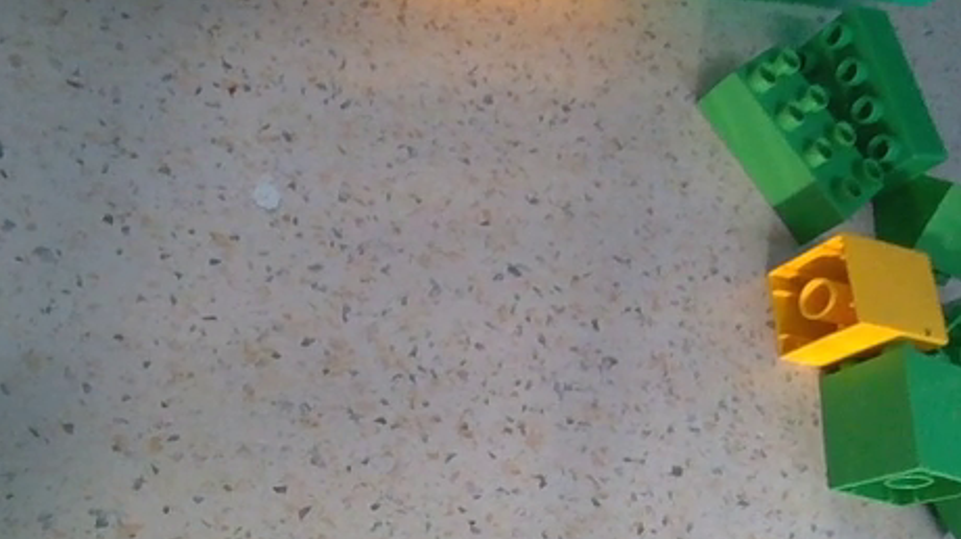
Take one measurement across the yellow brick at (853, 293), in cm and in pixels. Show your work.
True size ~ 3.7 cm
Edges: (842, 235), (864, 352)
Size in pixels = sqrt((864 - 842)**2 + (352 - 235)**2) = 119 px
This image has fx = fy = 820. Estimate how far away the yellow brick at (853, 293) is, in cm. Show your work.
Depth = focal length * true size / size in pixels = 820 * 3.7 / 119 = 25.5 cm
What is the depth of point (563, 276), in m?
0.241
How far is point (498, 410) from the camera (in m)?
0.217
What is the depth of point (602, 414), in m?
0.231
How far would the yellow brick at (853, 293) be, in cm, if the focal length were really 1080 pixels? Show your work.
Depth = focal length * true size / size in pixels = 1080 * 3.7 / 119 = 33.6 cm
